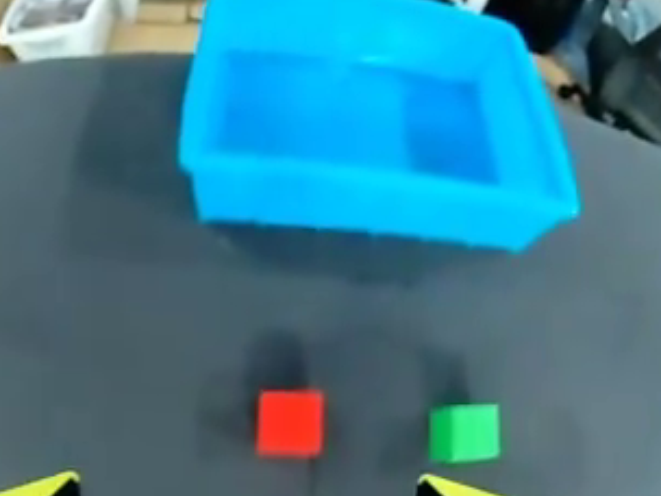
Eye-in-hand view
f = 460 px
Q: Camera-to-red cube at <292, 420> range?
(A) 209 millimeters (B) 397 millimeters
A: A
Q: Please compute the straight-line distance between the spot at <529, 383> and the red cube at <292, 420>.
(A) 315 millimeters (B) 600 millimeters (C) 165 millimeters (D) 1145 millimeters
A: C
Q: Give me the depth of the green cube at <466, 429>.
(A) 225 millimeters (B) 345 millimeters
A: A
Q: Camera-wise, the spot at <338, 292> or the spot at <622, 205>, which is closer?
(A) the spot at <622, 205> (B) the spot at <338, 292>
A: B
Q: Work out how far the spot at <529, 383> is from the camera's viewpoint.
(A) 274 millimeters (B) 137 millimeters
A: A
